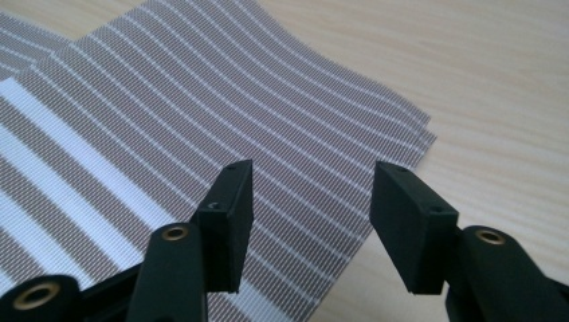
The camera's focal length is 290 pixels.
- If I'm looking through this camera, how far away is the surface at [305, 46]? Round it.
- roughly 0.23 m
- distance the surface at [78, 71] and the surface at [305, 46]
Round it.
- roughly 0.17 m
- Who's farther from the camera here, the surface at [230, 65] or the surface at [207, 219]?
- the surface at [230, 65]
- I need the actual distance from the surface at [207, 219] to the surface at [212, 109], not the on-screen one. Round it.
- roughly 0.14 m
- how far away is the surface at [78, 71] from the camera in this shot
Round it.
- roughly 0.21 m
